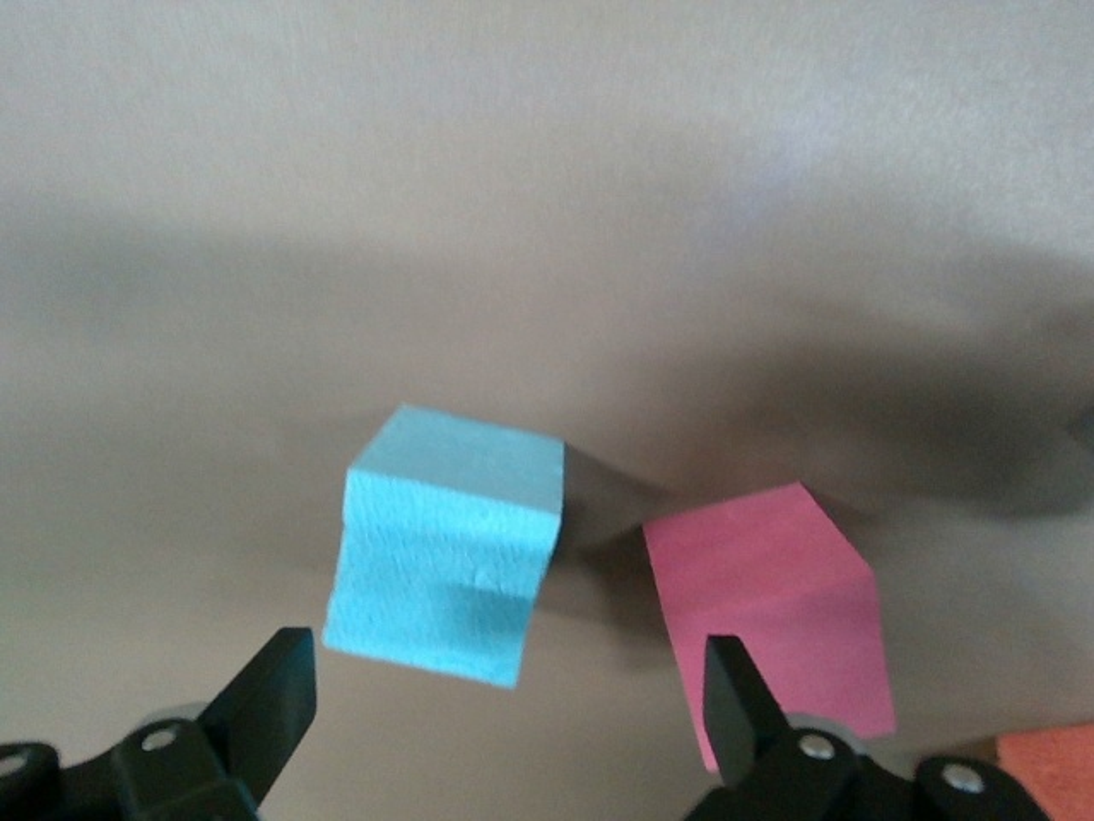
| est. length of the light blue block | 3.2 inches |
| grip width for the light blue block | 2.2 inches |
